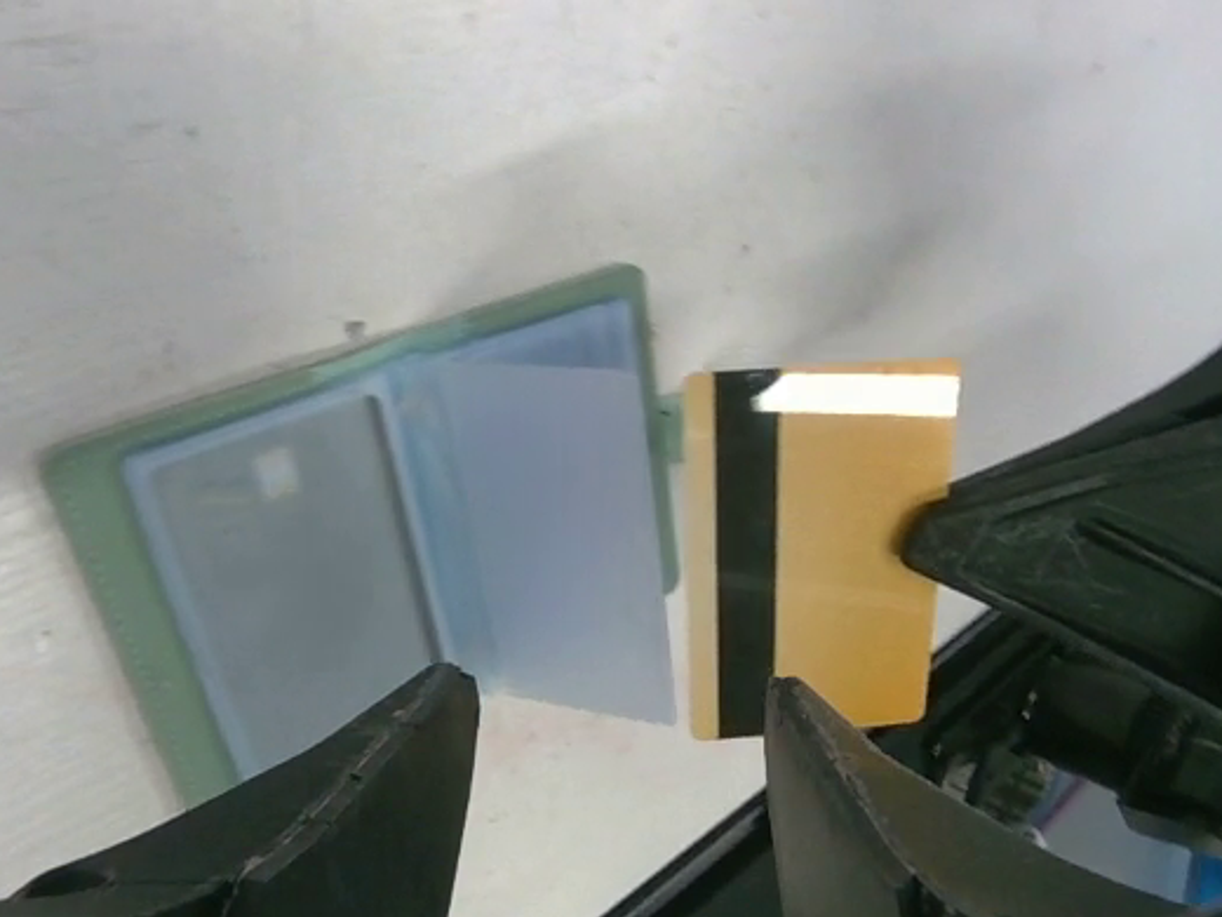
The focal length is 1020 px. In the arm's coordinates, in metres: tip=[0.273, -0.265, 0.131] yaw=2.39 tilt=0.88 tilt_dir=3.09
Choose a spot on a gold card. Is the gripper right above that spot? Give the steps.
Gold card: pixel (818, 445)
Where the gripper would land: (273, 506)
Offset right in the picture: about 0.071 m
Offset up in the picture: about 0.020 m
Picture right, in the arm's axes = (cos(yaw), sin(yaw)) = (cos(2.39), sin(2.39)) = (-0.731, 0.683)
Picture up, in the arm's axes = (-sin(yaw), cos(yaw)) = (-0.683, -0.731)
Move = offset right * picture right + offset up * picture up = 0.071 * (-0.731, 0.683) + 0.020 * (-0.683, -0.731) = (-0.066, 0.034) m
New position = tip + move = (0.273, -0.265) + (-0.066, 0.034) = (0.207, -0.231) m
Distance to move = sqrt((-0.066)^2 + 0.034^2) = 0.074 m
Lined up (within 0.02 m)? 0.074 >= 0.02, so no
